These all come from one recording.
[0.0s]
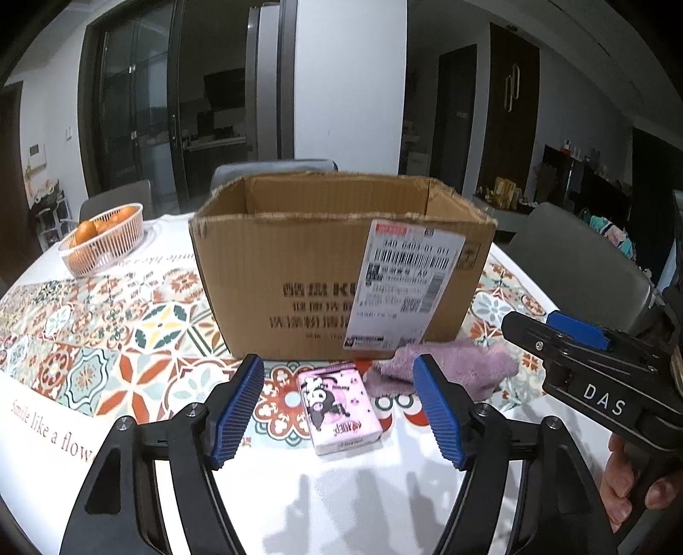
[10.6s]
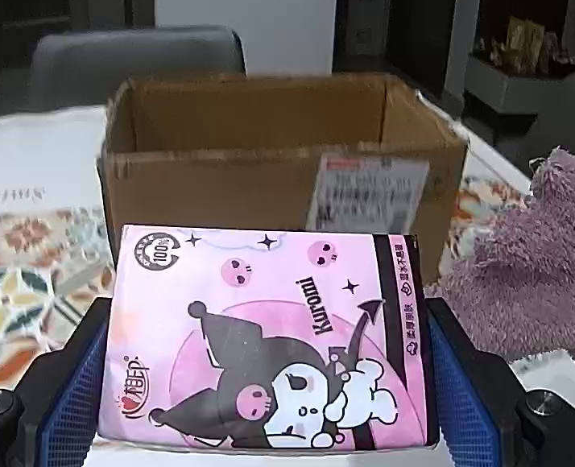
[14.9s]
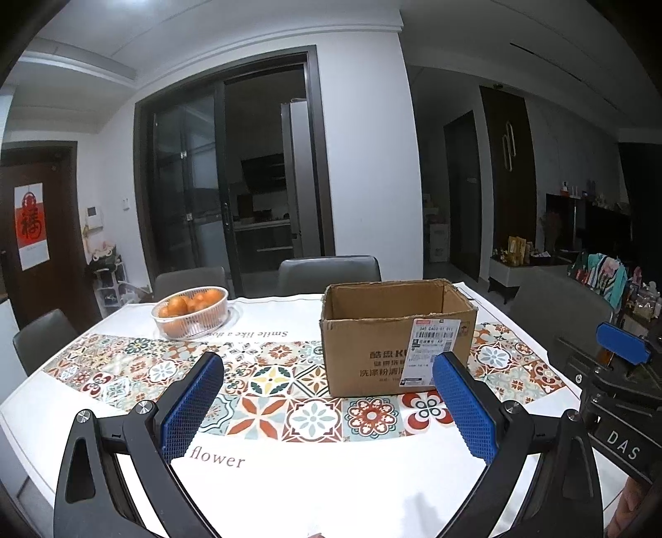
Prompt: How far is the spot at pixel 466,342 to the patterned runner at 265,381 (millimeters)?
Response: 361 mm

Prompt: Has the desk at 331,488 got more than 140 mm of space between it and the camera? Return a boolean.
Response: true

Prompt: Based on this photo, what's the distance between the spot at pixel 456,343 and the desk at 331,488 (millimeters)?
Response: 269 mm

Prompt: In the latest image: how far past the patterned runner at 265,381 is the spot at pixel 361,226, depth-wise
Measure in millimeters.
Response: 1127 mm

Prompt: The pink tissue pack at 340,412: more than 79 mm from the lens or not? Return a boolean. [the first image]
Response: true

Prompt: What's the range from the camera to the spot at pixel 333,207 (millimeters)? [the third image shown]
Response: 1546 mm

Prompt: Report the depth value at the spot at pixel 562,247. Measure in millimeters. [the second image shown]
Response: 149 mm

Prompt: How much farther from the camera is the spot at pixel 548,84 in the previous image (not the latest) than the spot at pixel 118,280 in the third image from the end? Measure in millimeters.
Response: 1862 mm

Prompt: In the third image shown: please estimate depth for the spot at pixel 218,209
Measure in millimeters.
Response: 1688 mm

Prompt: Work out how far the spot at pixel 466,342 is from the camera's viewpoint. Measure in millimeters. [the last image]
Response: 339 mm

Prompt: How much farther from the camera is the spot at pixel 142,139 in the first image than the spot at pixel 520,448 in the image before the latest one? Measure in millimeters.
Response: 1047 mm

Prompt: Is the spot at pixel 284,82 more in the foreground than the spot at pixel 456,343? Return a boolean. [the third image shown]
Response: false

